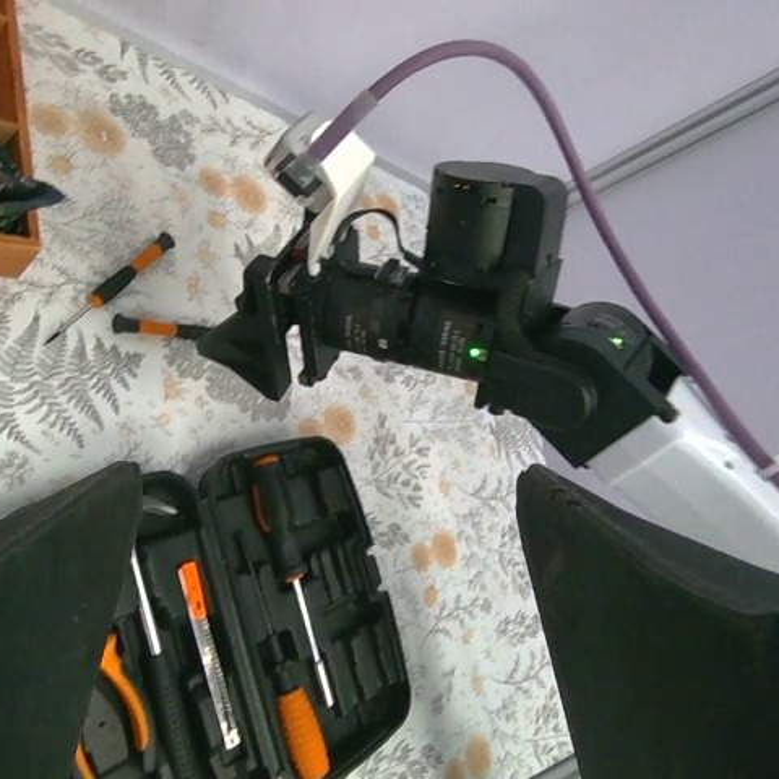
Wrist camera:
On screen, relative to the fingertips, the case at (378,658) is lower.
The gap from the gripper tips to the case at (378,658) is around 17 inches.
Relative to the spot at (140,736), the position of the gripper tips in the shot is higher.
